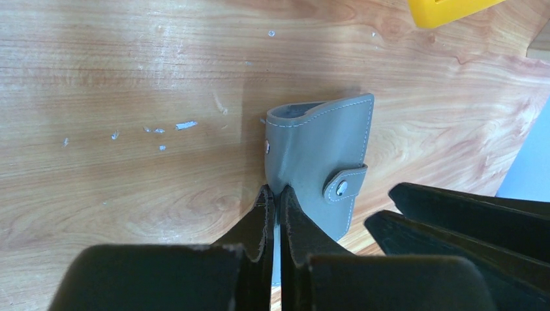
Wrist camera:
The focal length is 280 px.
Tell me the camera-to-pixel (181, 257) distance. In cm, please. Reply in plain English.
About 3.2 cm.
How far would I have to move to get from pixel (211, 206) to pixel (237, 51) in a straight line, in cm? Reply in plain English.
The distance is about 7.6 cm.
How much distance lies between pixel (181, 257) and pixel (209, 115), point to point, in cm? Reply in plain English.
About 9.7 cm, straight-line.
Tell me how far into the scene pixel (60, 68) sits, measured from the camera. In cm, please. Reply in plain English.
Somewhere near 8.7 cm.
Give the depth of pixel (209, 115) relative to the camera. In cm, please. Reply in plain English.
It's about 12.3 cm away.
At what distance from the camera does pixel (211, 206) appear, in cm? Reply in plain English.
14.4 cm.
